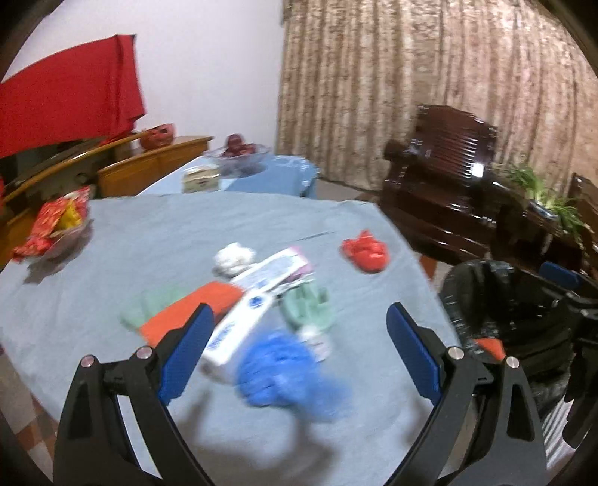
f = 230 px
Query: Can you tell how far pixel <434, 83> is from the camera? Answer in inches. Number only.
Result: 52.1
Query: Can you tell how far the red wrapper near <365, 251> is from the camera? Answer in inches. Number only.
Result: 15.0
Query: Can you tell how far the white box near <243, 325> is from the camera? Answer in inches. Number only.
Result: 8.6
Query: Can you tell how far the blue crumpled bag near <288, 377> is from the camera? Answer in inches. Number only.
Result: 7.1
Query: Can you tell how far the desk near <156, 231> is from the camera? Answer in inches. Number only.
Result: 18.1
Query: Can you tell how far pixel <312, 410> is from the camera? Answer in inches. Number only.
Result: 6.7
